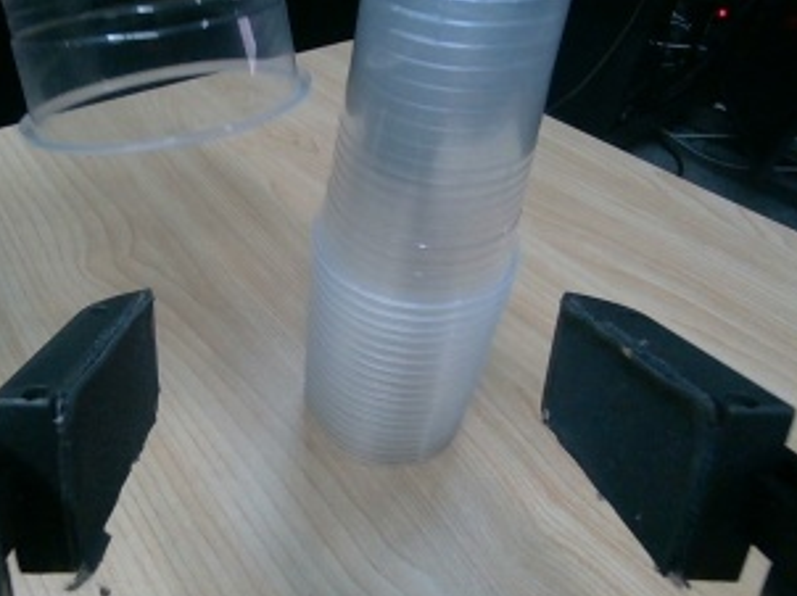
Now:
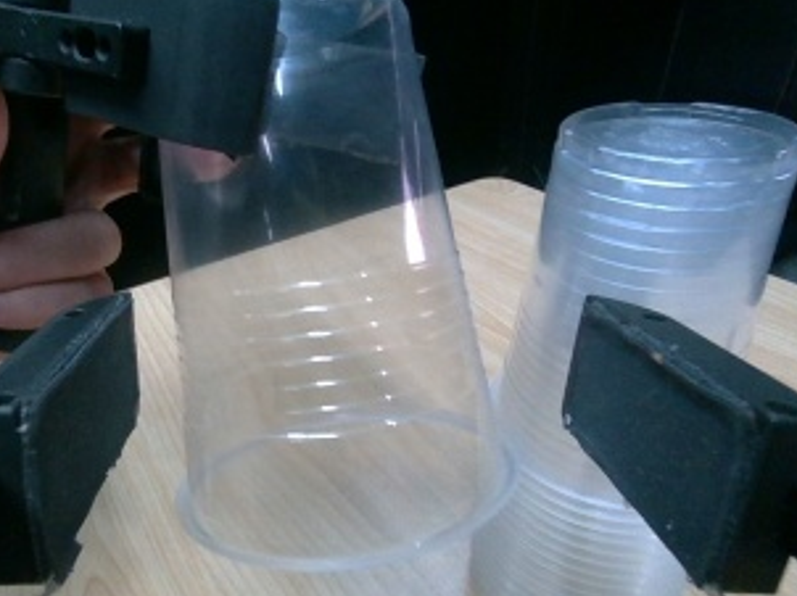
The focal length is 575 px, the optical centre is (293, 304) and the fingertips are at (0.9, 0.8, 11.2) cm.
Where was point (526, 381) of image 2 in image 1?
[342, 193]
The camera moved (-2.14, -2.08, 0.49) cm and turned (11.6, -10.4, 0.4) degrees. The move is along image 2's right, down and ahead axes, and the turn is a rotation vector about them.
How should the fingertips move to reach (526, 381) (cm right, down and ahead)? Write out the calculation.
In image 1: (342, 193)
Lens distortion: small
With the camera's turn undone = (342, 193) rotated by (-11.6, 10.4, -0.4) degrees = (448, 309)
Disparity in x = 448 - 526 = -78 px
Pixels from centre = 448 - 293 = 155 px
Depth = (focal length · move right - pixels from centre · move ahead) / disparity = (575 · (-2.14) - 155 · 0.49) / (-78) = (-1230.5 - 75.95) / (-78) = -1306.45 / (-78) = 16.7 cm
Right of the camera = (x - centre x) · depth / focal length = (526 - 293) · 16.7 / 575 = 6.8 cm
Down from the camera = (y - centre y) · depth / focal length = (381 - 304) · 16.7 / 575 = 2.2 cm
From the fingertips = (right, down, depth) - fingertips = (6.8, 2.2, 16.7) - (0.9, 0.8, 11.2) = (5.9, 1.4, 5.5) cm
Between the fingers? no
